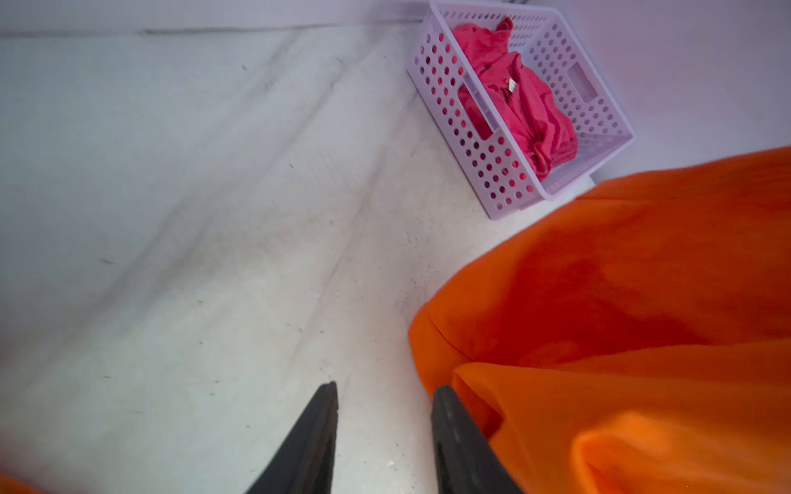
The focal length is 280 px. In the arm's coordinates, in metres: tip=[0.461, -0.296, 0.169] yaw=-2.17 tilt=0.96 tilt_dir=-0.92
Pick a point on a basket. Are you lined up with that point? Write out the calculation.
Basket: pixel (492, 161)
Spot straight below the gripper: (311, 386)
Gap right in the image ≈ 0.176 m
Gap up in the image ≈ 0.224 m
Image right, in the arm's axes = (cos(yaw), sin(yaw)) = (cos(-2.17), sin(-2.17)) = (-0.564, -0.826)
Image up, in the arm's axes = (-sin(yaw), cos(yaw)) = (0.826, -0.564)
Move = gap right × image right + gap up × image up = 0.176 × (-0.564, -0.826) + 0.224 × (0.826, -0.564) = (0.086, -0.272) m
Target = tip + move = (0.461, -0.296) + (0.086, -0.272) = (0.547, -0.568) m
Length of the move = √(0.086² + (-0.272)²) = 0.285 m
Lined up (within 0.02 m)? 0.285 ≥ 0.02, so no
